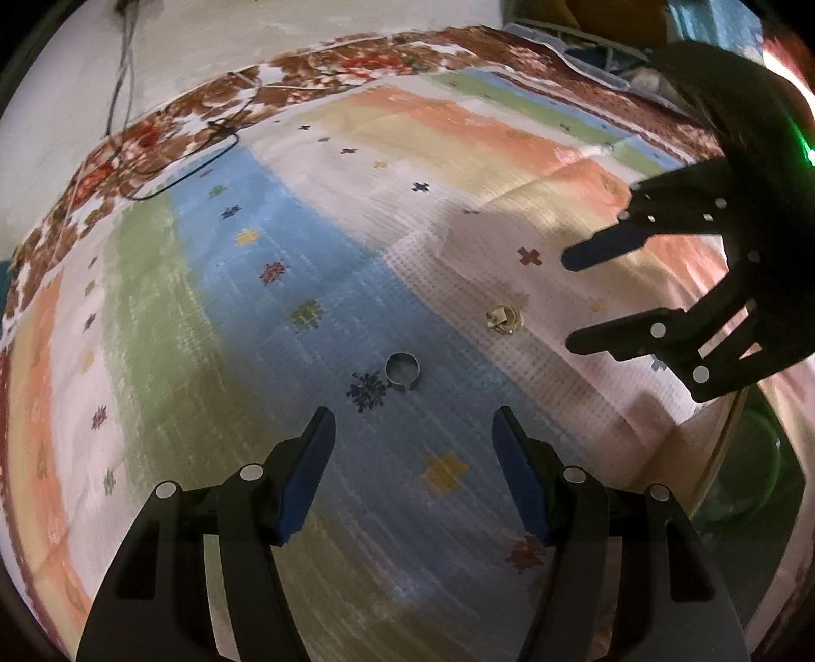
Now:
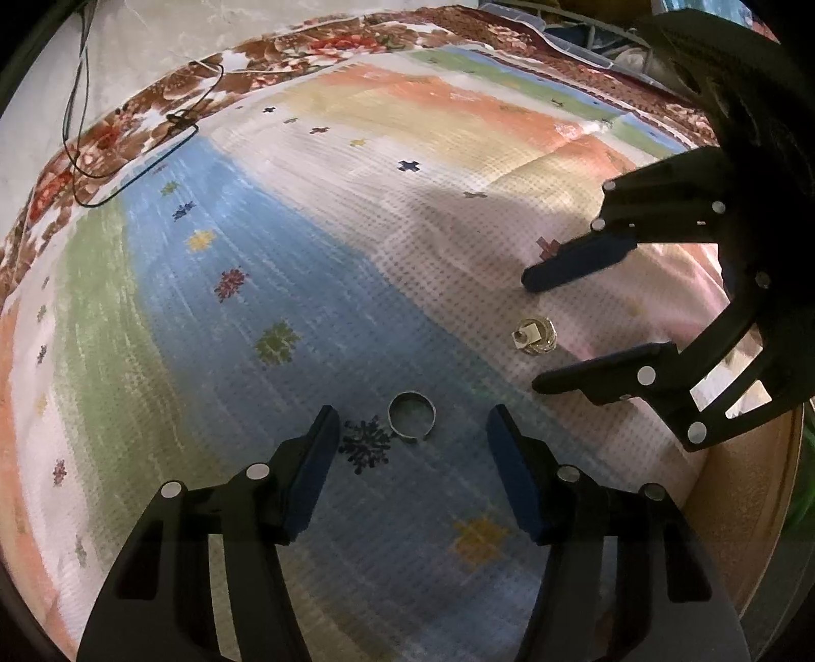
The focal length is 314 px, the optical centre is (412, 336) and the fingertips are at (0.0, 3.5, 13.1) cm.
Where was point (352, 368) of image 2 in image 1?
[362, 336]
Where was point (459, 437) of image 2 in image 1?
[436, 389]
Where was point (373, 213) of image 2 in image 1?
[387, 224]
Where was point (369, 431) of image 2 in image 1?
[371, 381]
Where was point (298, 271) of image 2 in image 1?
[327, 265]
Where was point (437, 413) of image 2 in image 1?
[421, 369]
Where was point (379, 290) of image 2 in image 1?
[387, 280]
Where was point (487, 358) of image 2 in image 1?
[464, 333]
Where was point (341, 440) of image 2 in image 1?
[349, 387]
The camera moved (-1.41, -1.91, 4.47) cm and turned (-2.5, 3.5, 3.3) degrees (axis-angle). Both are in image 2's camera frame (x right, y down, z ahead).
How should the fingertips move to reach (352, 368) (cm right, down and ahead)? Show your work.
In image 1: (362, 336)
Lens distortion: small
With the camera's turn undone = (362, 336) rotated by (2.5, -3.5, -3.3) degrees = (342, 326)
Disparity in y = 326 - 368 = -42 px
Pixels from centre = 326 - 336 = -10 px
Depth = (focal length × move down - pixels from centre × move ahead) / disparity = (314 × (-1.91) - (-10) × 4.47) / (-42) = (-599.74 - (-44.7)) / (-42) = -555.04 / (-42) = 13.2 cm
Right of the camera = (x - centre x) × depth / focal length = (352 - 412) × 13.2 / 314 = -2.5 cm
Down from the camera = (y - centre y) × depth / focal length = (368 - 336) × 13.2 / 314 = 1.3 cm
From the fingertips = (right, down, depth) - fingertips = (-2.5, 1.3, 13.2) - (0.0, 3.5, 13.1) = (-2.5, -2.2, 0.1) cm
If I closed now, would that point be between the fingertips? no
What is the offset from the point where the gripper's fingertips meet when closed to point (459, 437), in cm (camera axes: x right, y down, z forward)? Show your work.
In image 1: (436, 389)
Lens distortion: small
With the camera's turn undone = (436, 389) rotated by (2.5, -3.5, -3.3) degrees = (419, 374)
Disparity in y = 374 - 437 = -63 px
Pixels from centre = 374 - 336 = 38 px
Depth = (focal length × move down - pixels from centre × move ahead) / disparity = (314 × (-1.91) - 38 × 4.47) / (-63) = (-599.74 - 169.86) / (-63) = -769.6 / (-63) = 12.2 cm
Right of the camera ≈ 1.9 cm
Down from the camera ≈ 4.1 cm
From the fingertips = (right, down, depth) - fingertips = (1.9, 4.1, 12.2) - (0.0, 3.5, 13.1) = (1.9, 0.6, -0.9) cm
If I closed now, would that point be between the fingertips? yes
